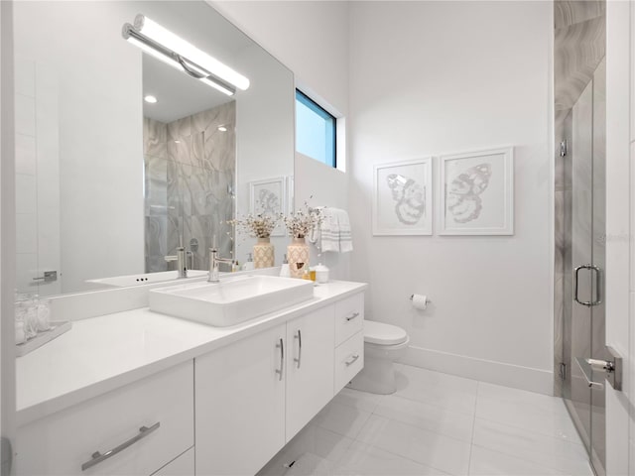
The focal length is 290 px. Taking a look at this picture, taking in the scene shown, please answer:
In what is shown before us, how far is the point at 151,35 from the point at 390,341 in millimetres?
2091

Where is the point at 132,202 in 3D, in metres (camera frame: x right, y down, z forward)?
(-0.74, -0.14, 1.17)

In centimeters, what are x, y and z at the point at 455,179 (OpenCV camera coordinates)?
(109, -46, 231)

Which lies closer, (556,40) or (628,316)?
(628,316)

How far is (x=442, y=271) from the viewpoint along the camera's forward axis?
2379 millimetres

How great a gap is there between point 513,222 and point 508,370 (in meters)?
1.09

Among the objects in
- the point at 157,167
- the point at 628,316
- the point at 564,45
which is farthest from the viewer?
the point at 564,45

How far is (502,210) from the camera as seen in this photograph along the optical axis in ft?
7.06

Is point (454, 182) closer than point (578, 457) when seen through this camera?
No

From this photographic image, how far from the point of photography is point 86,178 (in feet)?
3.42

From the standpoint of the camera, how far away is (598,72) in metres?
1.32

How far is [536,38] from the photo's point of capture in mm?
2049

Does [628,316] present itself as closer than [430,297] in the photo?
Yes

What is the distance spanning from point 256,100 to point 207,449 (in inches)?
66.9

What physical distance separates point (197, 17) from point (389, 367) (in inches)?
92.7

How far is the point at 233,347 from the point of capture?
0.90 m

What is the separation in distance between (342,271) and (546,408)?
1.67 m

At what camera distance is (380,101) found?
2633mm

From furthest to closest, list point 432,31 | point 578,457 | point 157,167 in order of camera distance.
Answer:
point 432,31
point 578,457
point 157,167

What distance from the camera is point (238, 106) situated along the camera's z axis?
1.64 metres

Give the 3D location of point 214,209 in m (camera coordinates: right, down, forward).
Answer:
(-0.53, -0.15, 1.52)

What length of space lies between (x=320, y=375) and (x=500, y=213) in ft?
5.77

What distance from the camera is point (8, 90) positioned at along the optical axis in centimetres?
30
